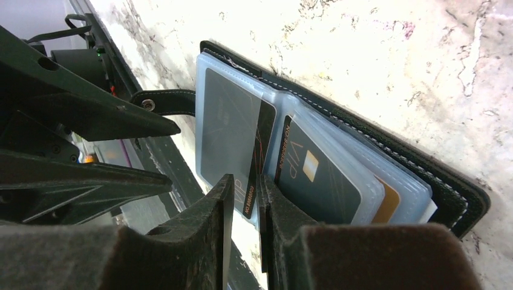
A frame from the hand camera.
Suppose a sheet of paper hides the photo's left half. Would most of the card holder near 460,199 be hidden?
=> No.
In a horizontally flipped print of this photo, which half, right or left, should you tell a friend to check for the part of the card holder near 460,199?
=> Left.
